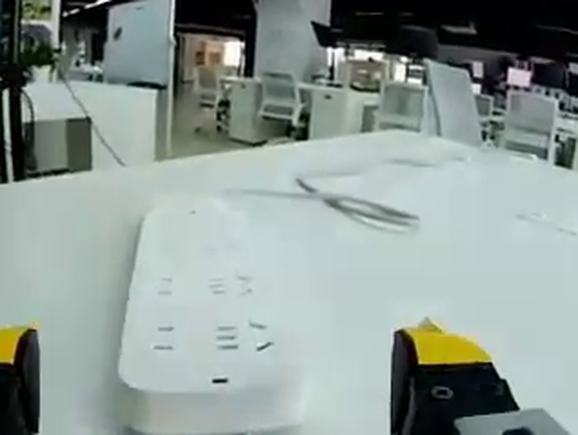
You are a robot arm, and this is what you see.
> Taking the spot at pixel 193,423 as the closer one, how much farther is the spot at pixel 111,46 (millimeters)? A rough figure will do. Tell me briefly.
Just about 2320 millimetres.
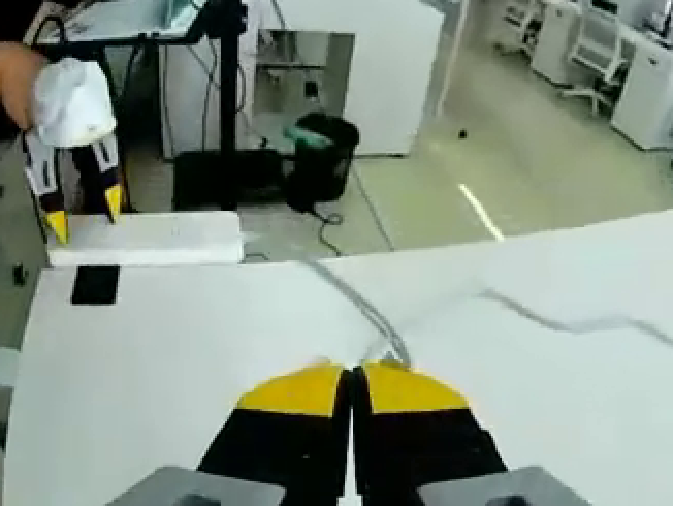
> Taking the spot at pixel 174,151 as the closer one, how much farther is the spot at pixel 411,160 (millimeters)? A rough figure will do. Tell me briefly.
Just about 304 millimetres.
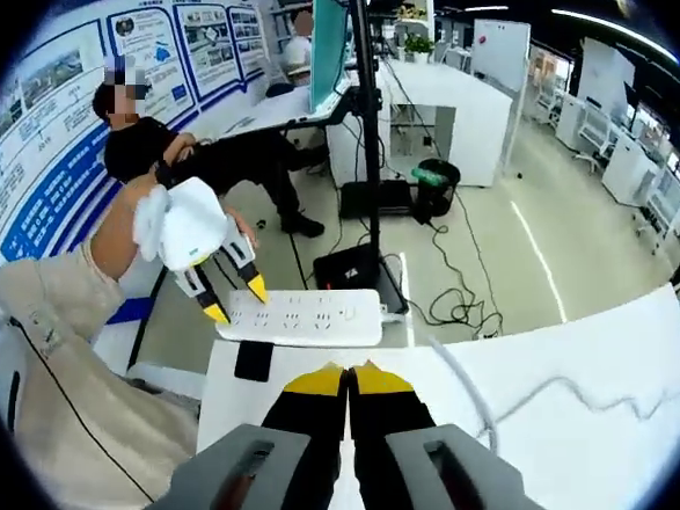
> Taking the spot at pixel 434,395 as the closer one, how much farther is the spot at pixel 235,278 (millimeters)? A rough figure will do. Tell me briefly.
Just about 1103 millimetres.
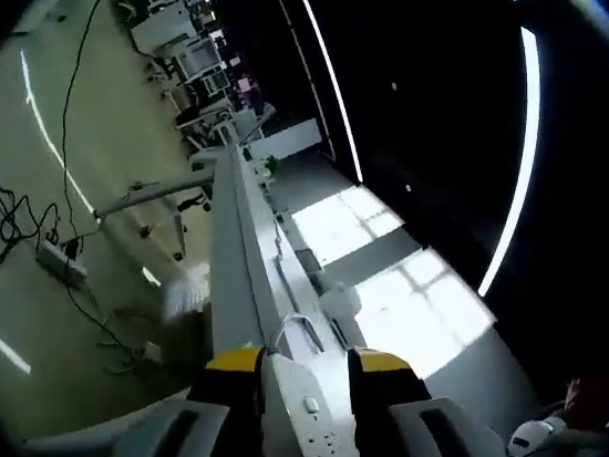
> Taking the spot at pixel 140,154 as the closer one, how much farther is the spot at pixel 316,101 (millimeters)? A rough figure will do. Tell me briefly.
Just about 3373 millimetres.
